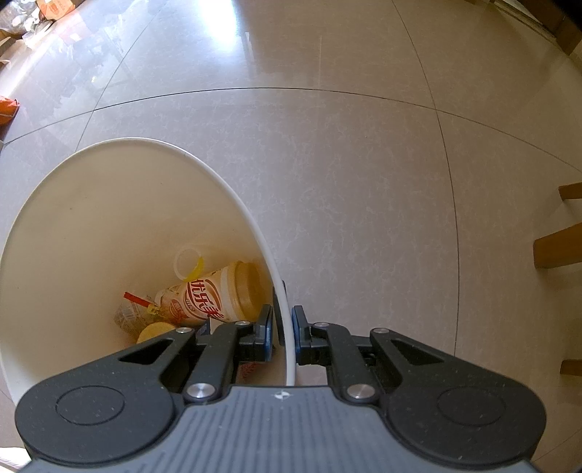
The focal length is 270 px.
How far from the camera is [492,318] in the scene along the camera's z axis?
34.7cm

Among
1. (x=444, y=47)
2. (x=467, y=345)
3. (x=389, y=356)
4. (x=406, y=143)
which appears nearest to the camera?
(x=389, y=356)

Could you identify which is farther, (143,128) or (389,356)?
(143,128)

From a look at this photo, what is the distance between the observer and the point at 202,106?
444mm

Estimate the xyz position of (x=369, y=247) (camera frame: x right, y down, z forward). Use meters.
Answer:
(0.113, -0.005, 0.377)

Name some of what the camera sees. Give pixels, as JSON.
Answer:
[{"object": "peel", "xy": [156, 330]}, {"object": "cup", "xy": [215, 293]}]

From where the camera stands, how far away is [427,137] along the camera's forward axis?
1.392 ft

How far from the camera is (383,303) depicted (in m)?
0.36

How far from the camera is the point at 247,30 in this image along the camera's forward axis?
49.9 cm

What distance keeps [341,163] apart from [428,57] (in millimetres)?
446

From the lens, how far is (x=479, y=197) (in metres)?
0.40

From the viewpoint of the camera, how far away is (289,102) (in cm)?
44.1

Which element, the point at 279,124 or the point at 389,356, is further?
the point at 279,124

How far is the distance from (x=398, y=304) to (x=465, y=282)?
0.421ft

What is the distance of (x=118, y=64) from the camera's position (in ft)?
1.64

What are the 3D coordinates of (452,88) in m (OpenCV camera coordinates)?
(0.380, -0.380, 0.457)

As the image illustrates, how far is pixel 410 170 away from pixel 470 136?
20.0 cm

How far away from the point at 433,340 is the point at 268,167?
0.37 metres
